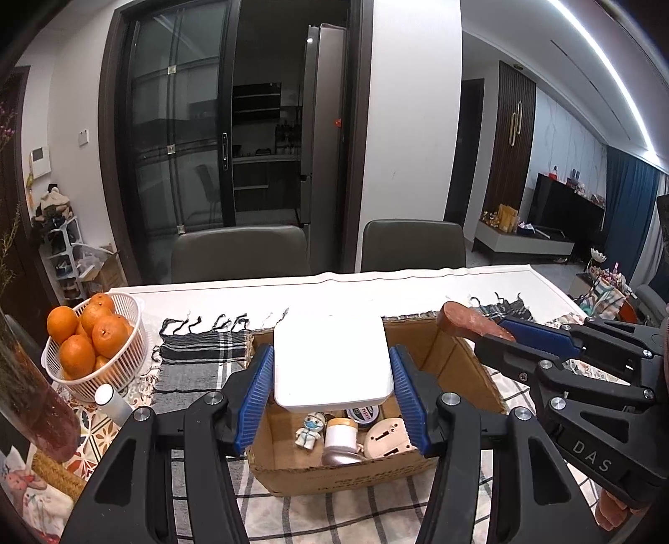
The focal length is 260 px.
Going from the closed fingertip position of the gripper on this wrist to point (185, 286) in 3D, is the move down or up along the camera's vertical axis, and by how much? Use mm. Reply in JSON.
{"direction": "up", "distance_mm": 30}

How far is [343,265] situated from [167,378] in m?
1.35

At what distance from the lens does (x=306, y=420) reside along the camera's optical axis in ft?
0.96

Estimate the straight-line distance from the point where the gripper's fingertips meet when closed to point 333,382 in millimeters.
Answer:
25

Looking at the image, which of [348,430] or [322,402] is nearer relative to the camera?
[322,402]

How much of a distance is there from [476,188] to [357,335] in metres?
3.09

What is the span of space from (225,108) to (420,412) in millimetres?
1489

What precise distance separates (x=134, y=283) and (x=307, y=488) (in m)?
1.80

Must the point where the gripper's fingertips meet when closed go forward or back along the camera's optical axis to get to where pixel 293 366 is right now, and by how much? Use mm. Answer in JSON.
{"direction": "back", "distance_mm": 19}

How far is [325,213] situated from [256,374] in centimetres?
163.1

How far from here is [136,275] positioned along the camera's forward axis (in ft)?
4.57

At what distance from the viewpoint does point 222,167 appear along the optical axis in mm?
1225

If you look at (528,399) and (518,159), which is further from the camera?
(518,159)

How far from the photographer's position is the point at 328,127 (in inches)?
52.78

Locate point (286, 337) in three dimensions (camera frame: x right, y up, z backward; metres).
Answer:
(-0.022, -0.025, -0.119)

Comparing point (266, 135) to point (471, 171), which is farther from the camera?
point (266, 135)

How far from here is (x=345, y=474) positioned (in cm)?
16.9

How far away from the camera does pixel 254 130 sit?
2859 millimetres

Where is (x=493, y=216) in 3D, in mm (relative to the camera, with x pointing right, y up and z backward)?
(1753, 739, -2325)

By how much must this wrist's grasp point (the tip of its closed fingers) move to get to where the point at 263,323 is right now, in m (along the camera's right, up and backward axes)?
(-0.133, -0.041, -0.358)

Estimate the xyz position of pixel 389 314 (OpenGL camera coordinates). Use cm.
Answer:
(12.3, -6.2, -53.2)

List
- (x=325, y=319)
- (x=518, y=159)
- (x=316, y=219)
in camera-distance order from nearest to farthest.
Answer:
1. (x=325, y=319)
2. (x=316, y=219)
3. (x=518, y=159)

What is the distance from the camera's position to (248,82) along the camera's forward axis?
2329mm

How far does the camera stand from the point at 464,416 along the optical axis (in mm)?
65

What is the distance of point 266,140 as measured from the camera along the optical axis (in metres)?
2.98

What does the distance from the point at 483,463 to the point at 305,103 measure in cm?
169.4

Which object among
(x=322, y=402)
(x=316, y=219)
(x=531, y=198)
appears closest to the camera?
(x=322, y=402)
